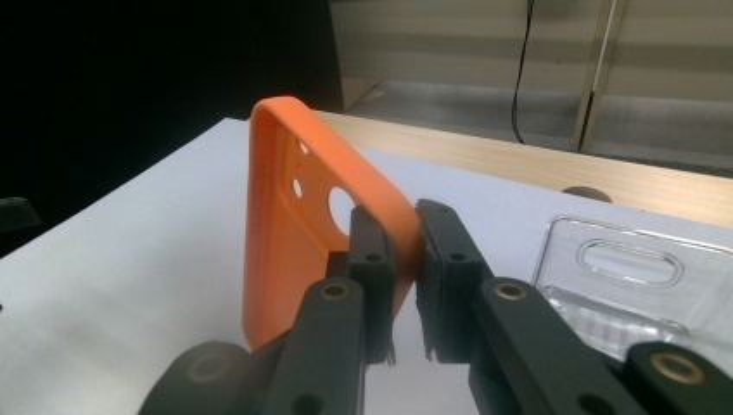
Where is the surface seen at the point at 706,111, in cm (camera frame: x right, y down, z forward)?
(118.3, -33.1, 129.9)

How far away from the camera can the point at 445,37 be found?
1.45 metres

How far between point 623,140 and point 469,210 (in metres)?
1.45

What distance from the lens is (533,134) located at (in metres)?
1.58

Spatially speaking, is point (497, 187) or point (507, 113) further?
point (507, 113)

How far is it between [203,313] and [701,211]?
46.7 centimetres

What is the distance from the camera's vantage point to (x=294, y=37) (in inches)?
53.83

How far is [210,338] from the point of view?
31.2cm

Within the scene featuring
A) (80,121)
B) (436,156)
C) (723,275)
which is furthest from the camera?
(80,121)

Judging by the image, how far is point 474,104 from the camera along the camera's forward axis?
166.5cm

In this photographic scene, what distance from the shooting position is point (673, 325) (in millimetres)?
254

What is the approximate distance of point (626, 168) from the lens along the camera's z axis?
40.9 centimetres

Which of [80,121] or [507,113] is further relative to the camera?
[507,113]

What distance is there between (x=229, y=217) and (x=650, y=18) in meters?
1.34

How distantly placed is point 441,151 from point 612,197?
202 millimetres

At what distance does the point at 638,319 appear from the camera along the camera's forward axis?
0.26 meters

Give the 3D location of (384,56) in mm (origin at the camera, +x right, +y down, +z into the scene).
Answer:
(81, -658, 1640)
